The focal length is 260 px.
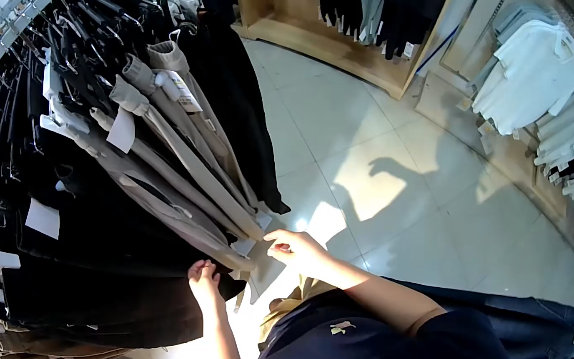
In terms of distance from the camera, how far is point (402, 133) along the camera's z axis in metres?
1.49

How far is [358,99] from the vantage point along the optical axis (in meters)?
1.54

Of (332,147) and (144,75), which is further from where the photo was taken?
(332,147)

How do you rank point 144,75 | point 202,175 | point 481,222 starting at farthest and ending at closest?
1. point 481,222
2. point 202,175
3. point 144,75

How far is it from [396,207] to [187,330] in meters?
1.27

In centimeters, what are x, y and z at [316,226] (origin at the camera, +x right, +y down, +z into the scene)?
(16.4, 25.3, 137.6)

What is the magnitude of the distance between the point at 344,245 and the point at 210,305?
1071 millimetres

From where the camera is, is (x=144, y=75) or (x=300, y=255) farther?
(x=300, y=255)

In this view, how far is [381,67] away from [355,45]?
0.23 m

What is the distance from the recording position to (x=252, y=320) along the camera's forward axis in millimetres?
1217

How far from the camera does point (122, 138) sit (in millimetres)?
234

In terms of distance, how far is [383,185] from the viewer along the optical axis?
141.6cm

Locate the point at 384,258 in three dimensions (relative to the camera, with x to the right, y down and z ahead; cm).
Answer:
(55.3, 43.8, 131.5)

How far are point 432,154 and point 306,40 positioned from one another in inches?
44.62

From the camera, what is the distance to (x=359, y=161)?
1.45 metres

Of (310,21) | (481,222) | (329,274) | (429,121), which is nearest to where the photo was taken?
(329,274)

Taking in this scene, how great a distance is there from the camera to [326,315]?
0.41 m

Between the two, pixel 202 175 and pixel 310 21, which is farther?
pixel 310 21

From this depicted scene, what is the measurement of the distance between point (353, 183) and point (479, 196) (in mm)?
920

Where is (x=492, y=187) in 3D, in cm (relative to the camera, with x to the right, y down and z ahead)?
(143.8, 4.4, 135.6)

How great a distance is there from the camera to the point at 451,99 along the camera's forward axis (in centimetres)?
139.8

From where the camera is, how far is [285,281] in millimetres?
1259

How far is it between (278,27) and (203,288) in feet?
5.82
